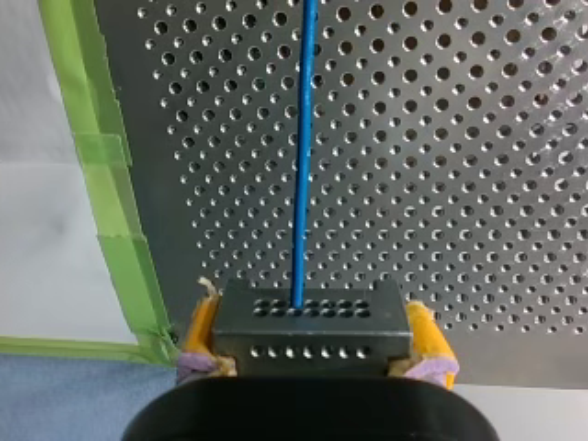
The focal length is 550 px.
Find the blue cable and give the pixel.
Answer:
(304, 138)

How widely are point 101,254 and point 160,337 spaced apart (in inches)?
3.90

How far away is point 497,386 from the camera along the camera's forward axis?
1.583ft

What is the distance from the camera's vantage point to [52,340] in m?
0.568

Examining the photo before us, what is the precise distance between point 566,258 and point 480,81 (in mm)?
152

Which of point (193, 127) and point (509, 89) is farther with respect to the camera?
point (193, 127)

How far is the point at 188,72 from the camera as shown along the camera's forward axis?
38.5 cm

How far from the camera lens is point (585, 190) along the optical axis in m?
0.374

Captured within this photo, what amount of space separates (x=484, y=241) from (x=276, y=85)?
18.9 centimetres

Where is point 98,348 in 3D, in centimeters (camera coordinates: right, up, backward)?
(-19.8, -12.9, -56.2)

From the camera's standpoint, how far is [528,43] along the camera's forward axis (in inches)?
13.13

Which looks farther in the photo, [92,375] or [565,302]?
[92,375]

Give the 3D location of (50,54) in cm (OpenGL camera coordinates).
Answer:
(-17.0, 11.6, -39.6)

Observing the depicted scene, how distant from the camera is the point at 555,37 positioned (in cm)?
32.9

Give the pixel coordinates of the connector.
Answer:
(309, 322)

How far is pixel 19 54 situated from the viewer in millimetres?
403

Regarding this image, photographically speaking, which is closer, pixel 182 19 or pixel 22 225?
pixel 182 19

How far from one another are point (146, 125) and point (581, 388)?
417 mm

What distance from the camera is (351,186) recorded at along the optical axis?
0.409 meters
